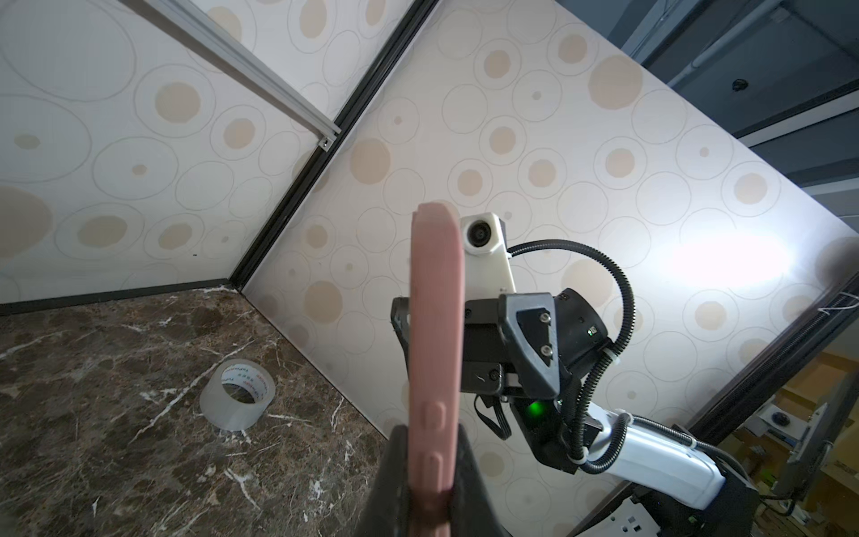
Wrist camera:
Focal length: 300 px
Q1. Compared with the tape roll, which side is the pink phone case located at column 436, row 300 on in the image, left or right?
A1. Right

Q2. Is the tape roll too wide for the robot's fingers, which open to 12 centimeters?
A2. No

Q3. When the tape roll is moved to the pink phone case located at column 436, row 300, is the motion up or down in the image?
A3. Up

Q4. Is the pink phone case located at column 436, row 300 at a larger or smaller distance from the camera than the tape roll? Say farther or closer.
A4. Closer

